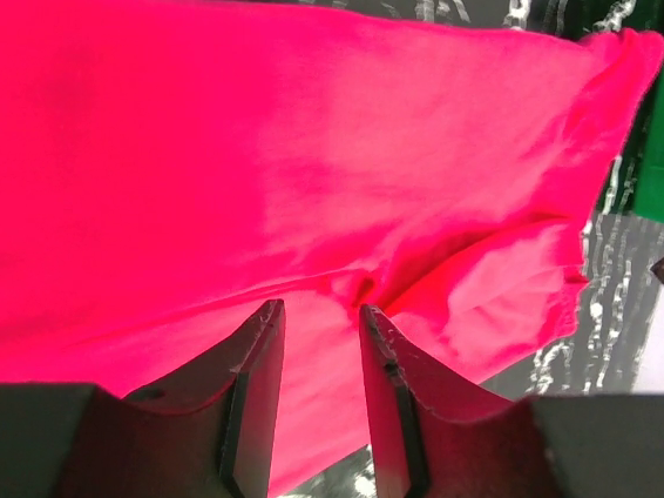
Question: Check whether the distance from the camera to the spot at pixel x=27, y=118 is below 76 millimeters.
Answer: No.

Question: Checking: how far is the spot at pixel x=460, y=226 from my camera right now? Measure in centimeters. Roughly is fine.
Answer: 24 centimeters.

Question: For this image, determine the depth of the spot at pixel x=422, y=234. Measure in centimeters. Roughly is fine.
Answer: 23 centimeters.

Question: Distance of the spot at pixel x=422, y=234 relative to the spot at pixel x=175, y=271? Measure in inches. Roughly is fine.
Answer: 5 inches.

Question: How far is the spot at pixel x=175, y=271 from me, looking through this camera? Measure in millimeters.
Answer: 165 millimeters.

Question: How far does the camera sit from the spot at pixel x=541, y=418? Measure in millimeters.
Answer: 33 millimeters.

